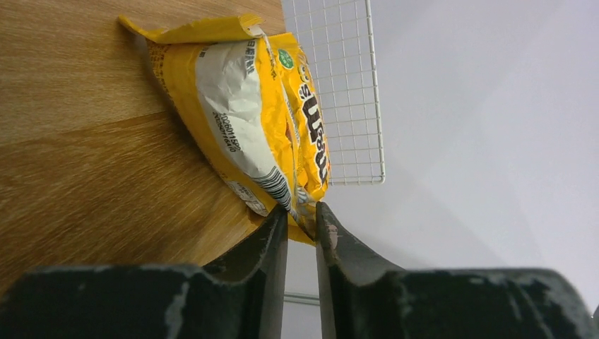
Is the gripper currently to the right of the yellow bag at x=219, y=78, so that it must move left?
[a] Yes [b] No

[a]

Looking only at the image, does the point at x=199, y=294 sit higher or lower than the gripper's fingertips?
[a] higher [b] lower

[b]

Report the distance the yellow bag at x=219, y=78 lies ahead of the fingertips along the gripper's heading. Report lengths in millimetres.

9mm

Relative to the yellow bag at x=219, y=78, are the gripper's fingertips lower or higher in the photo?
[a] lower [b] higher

[a]

